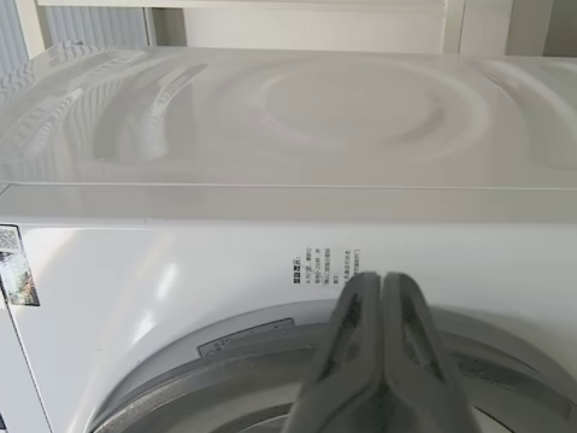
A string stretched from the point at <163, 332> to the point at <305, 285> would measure 10.9 cm.
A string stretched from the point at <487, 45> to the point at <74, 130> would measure 84.9 cm.
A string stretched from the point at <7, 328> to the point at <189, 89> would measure 26.8 cm.
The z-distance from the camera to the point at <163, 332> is 42.8 cm.
